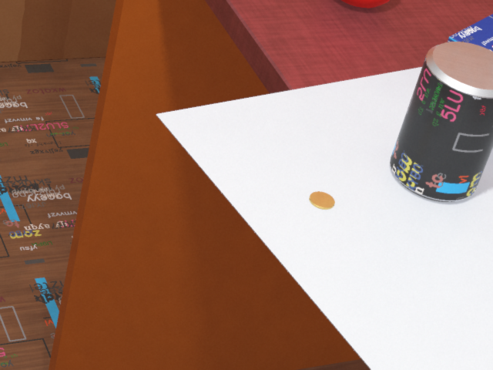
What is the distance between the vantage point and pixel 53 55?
2.552m

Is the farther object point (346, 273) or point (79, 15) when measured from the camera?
point (79, 15)

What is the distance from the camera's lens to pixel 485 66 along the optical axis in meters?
1.065

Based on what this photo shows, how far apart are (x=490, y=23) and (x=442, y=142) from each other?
0.751ft

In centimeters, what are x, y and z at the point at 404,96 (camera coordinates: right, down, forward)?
(13.9, -7.8, 121.6)

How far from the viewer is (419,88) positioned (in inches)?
42.08

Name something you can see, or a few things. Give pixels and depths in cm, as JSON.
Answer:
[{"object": "can", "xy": [447, 124], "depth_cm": 105.5}]

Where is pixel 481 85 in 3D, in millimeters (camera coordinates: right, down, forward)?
(178, -76, 1041)

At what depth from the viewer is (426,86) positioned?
1.058 m

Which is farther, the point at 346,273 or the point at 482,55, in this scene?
the point at 482,55

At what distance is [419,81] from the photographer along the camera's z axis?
1.071 m

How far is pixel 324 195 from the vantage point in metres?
1.072

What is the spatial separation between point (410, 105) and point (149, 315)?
0.835 metres

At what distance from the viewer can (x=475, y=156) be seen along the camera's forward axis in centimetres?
107.4

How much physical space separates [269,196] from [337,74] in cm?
20.7

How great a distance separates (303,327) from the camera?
1.995 metres

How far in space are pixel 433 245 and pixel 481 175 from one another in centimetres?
8.7

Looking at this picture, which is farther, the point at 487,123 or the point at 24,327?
the point at 24,327
